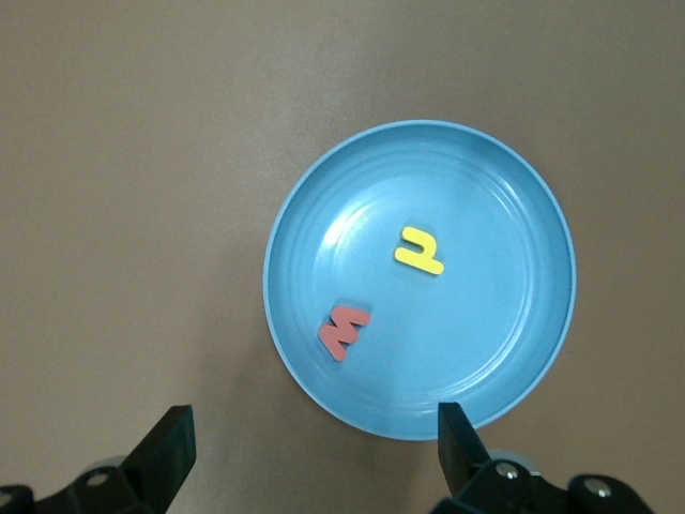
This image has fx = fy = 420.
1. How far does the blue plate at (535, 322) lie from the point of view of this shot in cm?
27.3
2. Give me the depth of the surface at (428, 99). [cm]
27.9
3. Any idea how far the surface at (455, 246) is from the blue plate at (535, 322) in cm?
7.3
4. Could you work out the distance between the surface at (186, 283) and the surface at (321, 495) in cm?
16.8
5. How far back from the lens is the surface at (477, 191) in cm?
27.3
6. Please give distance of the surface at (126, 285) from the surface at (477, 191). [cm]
23.6
